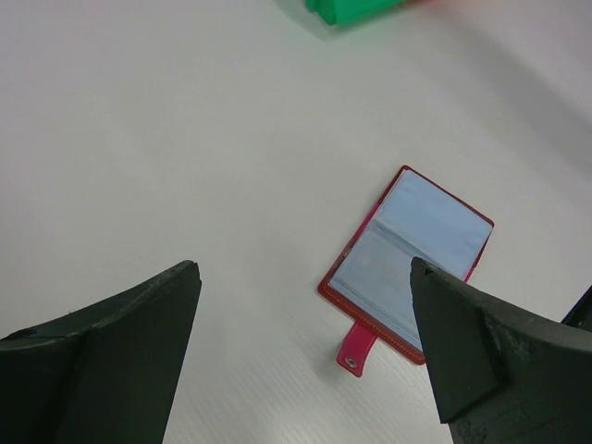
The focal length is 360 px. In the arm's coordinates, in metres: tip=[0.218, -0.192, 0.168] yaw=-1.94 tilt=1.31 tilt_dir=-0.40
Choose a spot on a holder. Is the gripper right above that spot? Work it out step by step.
Holder: pixel (393, 264)
Where the gripper would land: (283, 328)
Gap right in the picture ≈ 0.092 m
Gap up in the picture ≈ 0.054 m
Picture right, in the arm's axes = (cos(yaw), sin(yaw)) = (cos(-1.94), sin(-1.94)) = (-0.361, -0.933)
Picture up, in the arm's axes = (-sin(yaw), cos(yaw)) = (0.933, -0.361)
Move = gap right · picture right + gap up · picture up = 0.092 · (-0.361, -0.933) + 0.054 · (0.933, -0.361) = (0.017, -0.105) m
New position = tip + move = (0.218, -0.192) + (0.017, -0.105) = (0.235, -0.297) m
Length of the move = √(0.017² + (-0.105)²) = 0.106 m
Lined up (within 0.02 m)? 0.106 ≥ 0.02, so no
